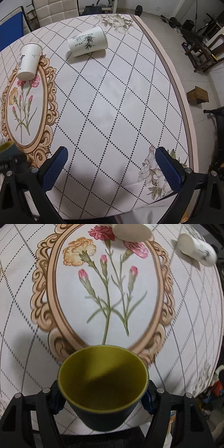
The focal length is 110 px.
Question: Say the depth of the table near (x=179, y=331).
Answer: Estimated at 15.2 centimeters.

Question: How far do you reckon the spot at pixel (x=131, y=416) is from the table near (x=179, y=331)?
Answer: 18.6 centimeters

Question: Can you tell me which is farther away, the spot at pixel (x=189, y=353) or the spot at pixel (x=54, y=352)?
Answer: That's the spot at pixel (x=189, y=353).

Question: Is it the spot at pixel (x=131, y=416) or the spot at pixel (x=90, y=301) that's closer to the camera?
Answer: The spot at pixel (x=90, y=301), by the look of it.

